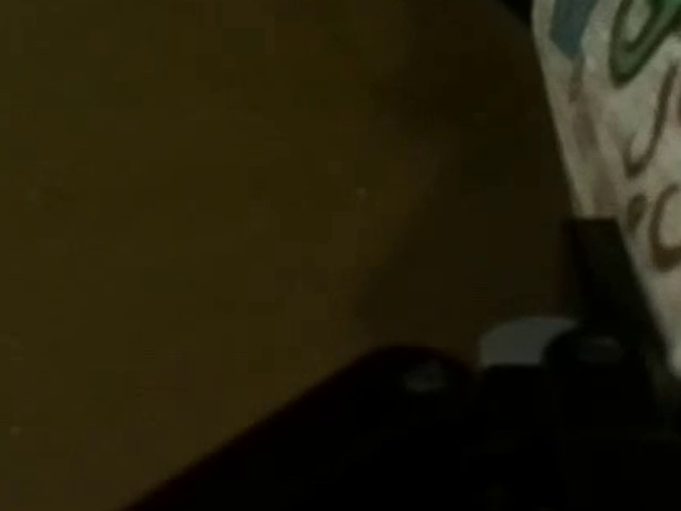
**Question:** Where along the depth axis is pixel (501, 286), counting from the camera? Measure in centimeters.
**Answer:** 47.4 centimeters

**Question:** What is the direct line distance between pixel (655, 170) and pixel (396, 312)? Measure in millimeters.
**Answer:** 309 millimeters

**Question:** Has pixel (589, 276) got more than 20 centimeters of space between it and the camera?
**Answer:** no

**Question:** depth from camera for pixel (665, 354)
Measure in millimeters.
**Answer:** 137 millimeters

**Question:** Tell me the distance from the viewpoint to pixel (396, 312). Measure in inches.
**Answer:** 17.9 inches

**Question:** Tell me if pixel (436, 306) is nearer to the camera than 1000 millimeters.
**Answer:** yes

